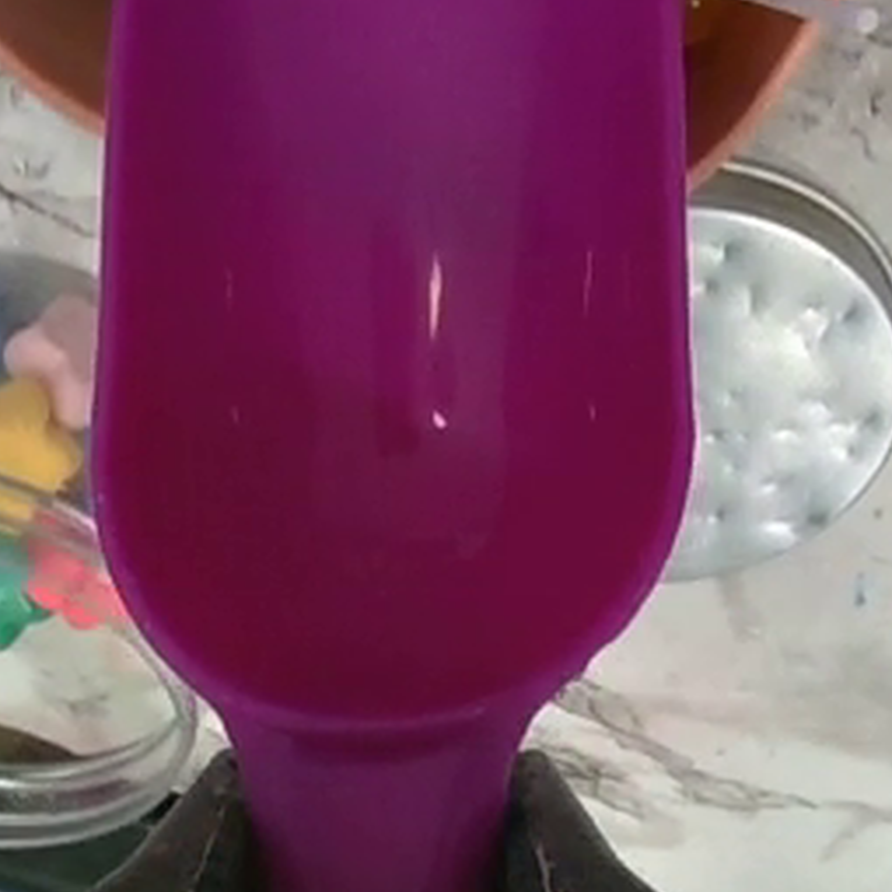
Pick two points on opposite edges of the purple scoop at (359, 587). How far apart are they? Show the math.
Actual size ≈ 4.9 cm
Edges: (120, 587), (648, 587)
Apparent size = 648 - 120 = 528 px
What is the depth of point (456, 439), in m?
0.140
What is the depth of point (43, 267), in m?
0.227
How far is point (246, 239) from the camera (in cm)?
14.3
